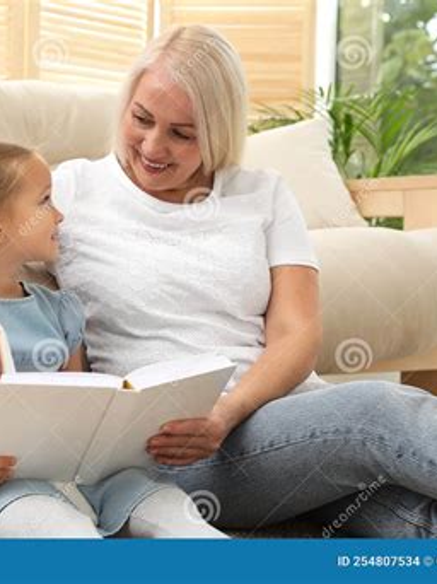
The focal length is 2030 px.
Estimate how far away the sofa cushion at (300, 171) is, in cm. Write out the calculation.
Endpoints: (281, 126), (321, 228)
Real size ≈ 22.2 cm
Size in pixels = √((321 − 281)² + (228 − 126)²) = 110 px
Depth = focal length × real size ÷ size in pixels = 2030 × 22.2 ÷ 110 = 409.7 cm
